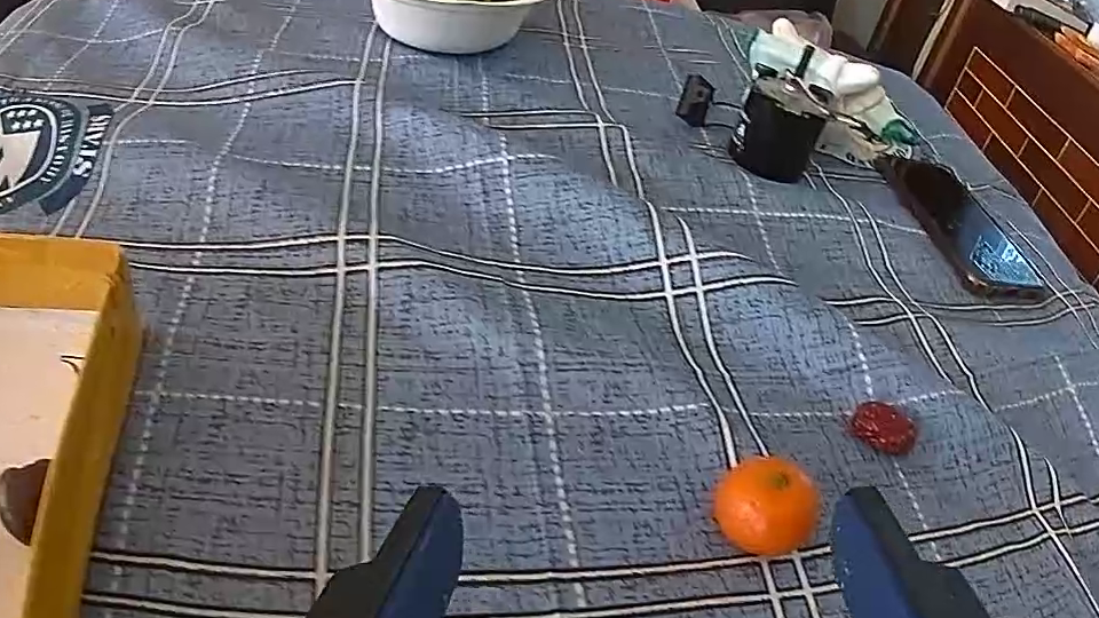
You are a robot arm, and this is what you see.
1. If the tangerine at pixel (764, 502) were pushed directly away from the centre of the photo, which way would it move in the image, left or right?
Right
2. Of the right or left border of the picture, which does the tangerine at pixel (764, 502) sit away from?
Left
